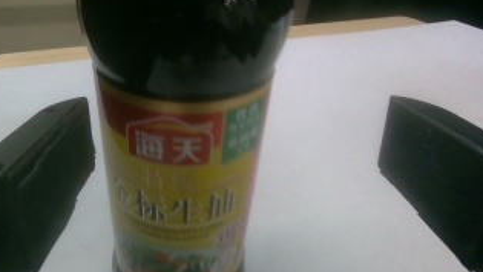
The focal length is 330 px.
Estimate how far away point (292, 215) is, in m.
0.222
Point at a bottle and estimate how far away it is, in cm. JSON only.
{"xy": [186, 25], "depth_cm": 8.0}
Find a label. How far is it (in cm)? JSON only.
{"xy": [183, 146], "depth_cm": 9.7}
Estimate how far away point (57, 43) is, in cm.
142.1
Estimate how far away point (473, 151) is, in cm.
6.9
